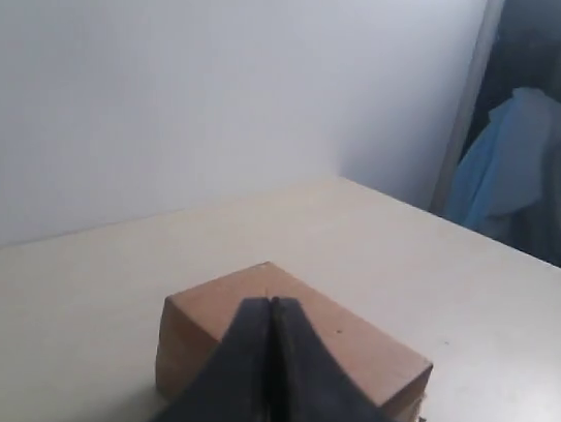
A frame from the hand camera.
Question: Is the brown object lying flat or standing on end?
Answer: It is lying flat.

Question: Depth estimate for point [34, 107], please. (in centimetres) A rough figure will do.
Answer: 63

Question: From where this photo was taken, how far away is point [17, 330]? (in centimetres) A rough figure will do.
Answer: 53

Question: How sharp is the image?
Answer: It is rather soft and hazy, with little fine detail.

Question: How far is the box at [354, 348] from where the picture was taken? (in centimetres) A rough figure will do.
Answer: 42

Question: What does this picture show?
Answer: A plain brown block or box sits on a pale tabletop in front of a light wall, with a dark gripper at the bottom of the view and some light blue cloth off to the right.

